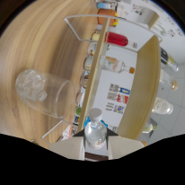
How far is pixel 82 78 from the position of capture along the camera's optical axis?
614 mm

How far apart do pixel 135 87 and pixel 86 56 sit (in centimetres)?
44.6

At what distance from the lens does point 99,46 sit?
0.525 ft

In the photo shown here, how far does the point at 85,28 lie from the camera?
14.19 inches

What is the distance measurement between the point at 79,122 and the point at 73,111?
45.8 centimetres

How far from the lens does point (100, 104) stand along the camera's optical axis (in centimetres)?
206.0

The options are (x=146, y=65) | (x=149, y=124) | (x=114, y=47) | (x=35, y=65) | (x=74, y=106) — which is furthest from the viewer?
(x=114, y=47)

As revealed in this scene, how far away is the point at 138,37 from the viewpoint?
0.905 metres

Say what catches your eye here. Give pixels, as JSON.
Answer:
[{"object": "wooden counter", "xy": [33, 44]}, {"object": "capped clear bottle", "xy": [95, 133]}]

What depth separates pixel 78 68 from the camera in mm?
491

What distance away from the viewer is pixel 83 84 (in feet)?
1.908

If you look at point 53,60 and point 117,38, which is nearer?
point 117,38

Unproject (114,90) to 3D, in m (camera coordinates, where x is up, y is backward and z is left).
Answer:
(0.056, -1.960, -0.563)

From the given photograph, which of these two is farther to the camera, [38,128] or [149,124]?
[38,128]

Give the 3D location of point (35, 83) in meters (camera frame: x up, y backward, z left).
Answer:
(0.013, -0.092, 0.084)

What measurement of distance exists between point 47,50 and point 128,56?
2.133m

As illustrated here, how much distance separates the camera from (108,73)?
193.8 centimetres

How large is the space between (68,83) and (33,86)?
2.28 inches
